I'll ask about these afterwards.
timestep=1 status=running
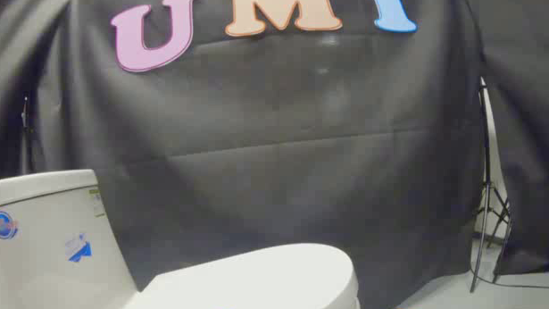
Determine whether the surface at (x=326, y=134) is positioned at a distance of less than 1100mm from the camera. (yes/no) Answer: Yes.
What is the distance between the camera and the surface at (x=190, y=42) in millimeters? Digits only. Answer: 829
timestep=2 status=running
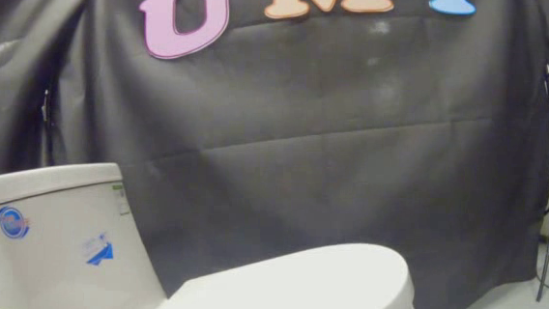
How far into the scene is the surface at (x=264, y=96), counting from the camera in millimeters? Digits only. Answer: 822
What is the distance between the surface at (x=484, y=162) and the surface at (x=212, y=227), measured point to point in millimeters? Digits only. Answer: 780
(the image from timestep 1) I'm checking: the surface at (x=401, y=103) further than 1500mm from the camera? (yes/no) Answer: No.
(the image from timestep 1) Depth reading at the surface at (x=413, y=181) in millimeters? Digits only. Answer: 832
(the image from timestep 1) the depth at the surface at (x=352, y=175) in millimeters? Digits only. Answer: 817
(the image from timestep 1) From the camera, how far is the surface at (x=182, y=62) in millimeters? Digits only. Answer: 832
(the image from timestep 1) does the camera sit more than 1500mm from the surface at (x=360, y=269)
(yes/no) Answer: No.
